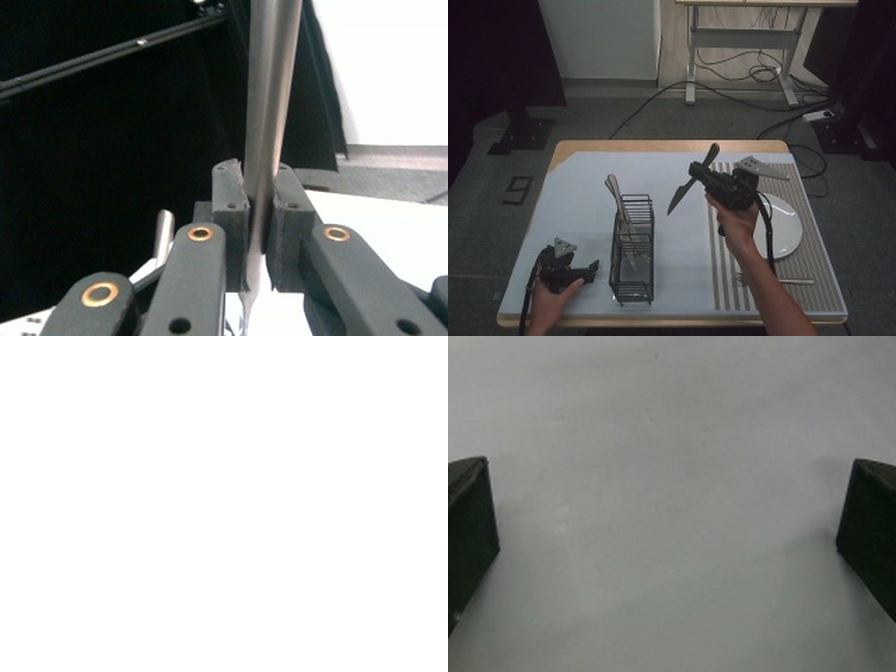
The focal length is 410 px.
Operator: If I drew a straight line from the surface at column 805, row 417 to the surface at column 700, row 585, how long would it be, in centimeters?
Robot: 7.7 cm.
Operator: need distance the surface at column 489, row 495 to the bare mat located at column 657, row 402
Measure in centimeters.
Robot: 7.7 cm.
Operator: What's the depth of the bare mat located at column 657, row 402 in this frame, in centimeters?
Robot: 15.4 cm.
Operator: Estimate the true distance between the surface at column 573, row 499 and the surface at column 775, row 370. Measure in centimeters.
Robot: 9.5 cm.
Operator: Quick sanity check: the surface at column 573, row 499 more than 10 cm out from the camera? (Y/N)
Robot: Y.
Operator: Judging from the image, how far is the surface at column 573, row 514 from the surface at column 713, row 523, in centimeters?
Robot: 4.8 cm.
